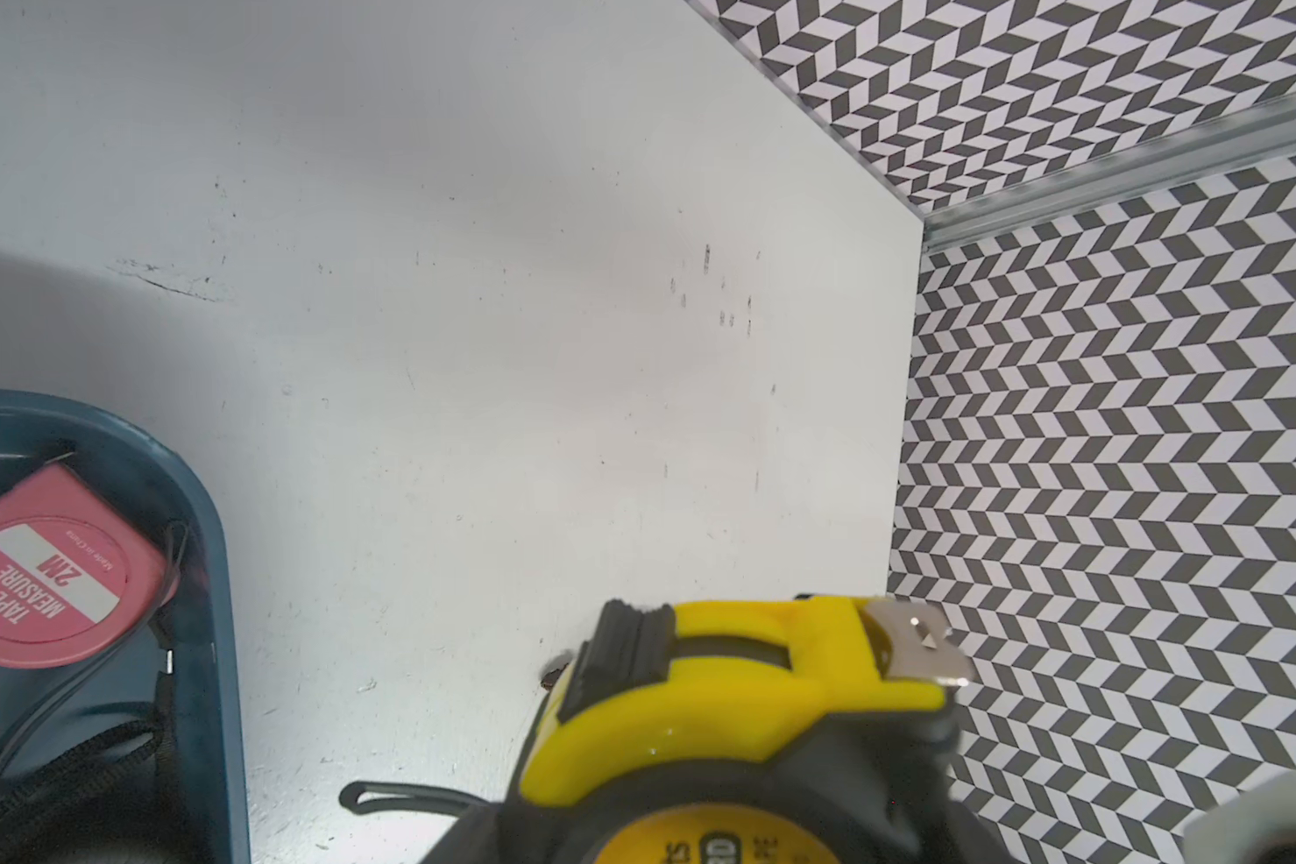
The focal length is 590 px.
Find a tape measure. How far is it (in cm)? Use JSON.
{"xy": [727, 778], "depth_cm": 8.3}
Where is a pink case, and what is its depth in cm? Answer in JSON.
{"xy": [38, 581], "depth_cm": 21.6}
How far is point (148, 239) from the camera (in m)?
0.255
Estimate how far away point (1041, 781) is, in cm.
61.8
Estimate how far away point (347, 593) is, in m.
0.312
